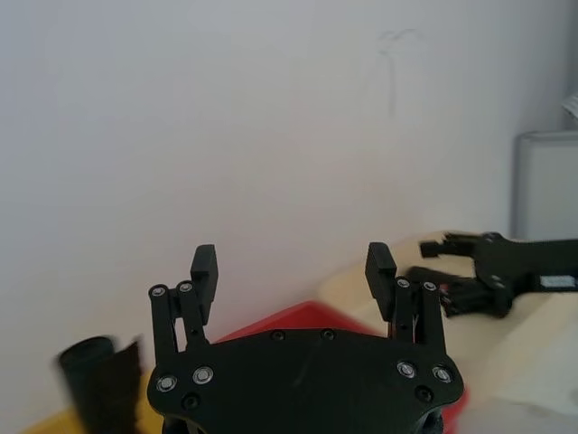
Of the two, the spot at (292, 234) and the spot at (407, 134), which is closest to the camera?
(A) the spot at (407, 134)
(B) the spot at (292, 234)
(B) the spot at (292, 234)

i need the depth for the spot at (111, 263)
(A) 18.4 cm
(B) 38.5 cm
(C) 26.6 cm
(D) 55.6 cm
(B) 38.5 cm

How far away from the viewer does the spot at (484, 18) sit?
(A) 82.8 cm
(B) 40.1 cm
(A) 82.8 cm

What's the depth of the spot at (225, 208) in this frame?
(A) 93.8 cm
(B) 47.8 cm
(B) 47.8 cm

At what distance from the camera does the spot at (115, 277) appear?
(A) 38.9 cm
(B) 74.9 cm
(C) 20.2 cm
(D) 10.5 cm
(A) 38.9 cm

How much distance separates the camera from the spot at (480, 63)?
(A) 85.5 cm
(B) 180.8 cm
(A) 85.5 cm

